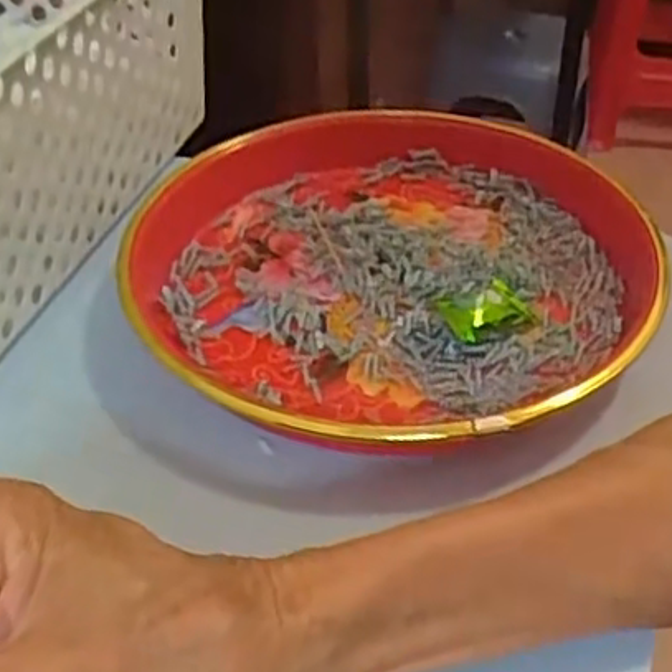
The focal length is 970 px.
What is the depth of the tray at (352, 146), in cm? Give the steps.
Opposite edges: (118, 281), (669, 281)
Physical span ≈ 23.0 cm
Span in pixels = 669 − 118 = 551 px
Distance = focal length × physical span / span in pixels = 970 × 23.0 / 551 = 40.5 cm
